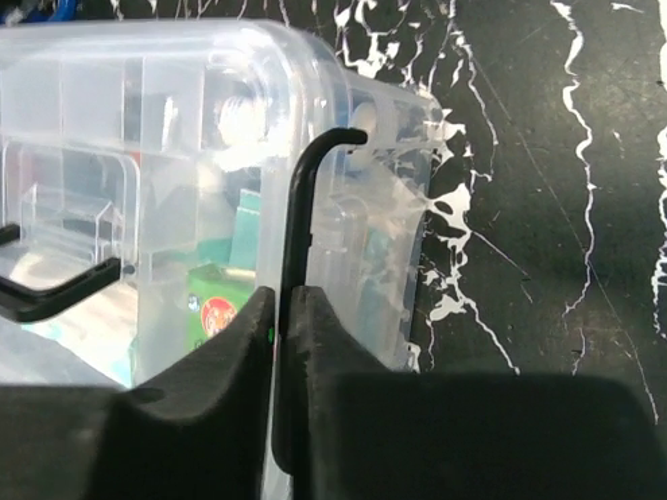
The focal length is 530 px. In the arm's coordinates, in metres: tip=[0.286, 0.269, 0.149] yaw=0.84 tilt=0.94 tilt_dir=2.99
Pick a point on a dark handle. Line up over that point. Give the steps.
Dark handle: at (20, 305)
Spot straight below the gripper: (453, 243)
Offset right in the image ~ -0.075 m
Offset up in the image ~ -0.007 m
Image right, in the arm's axes = (cos(yaw), sin(yaw)) = (cos(0.84), sin(0.84)) = (0.667, 0.745)
Image up, in the arm's axes = (-sin(yaw), cos(yaw)) = (-0.745, 0.667)
Move = offset right * image right + offset up * image up = -0.075 * (0.667, 0.745) + (-0.007) * (-0.745, 0.667) = (-0.045, -0.061) m
Target = tip + move = (0.286, 0.269) + (-0.045, -0.061) = (0.241, 0.208) m
Distance to move = sqrt((-0.045)**2 + (-0.061)**2) = 0.076 m
Already lined up (within 0.02 m)? 0.076 >= 0.02, so no
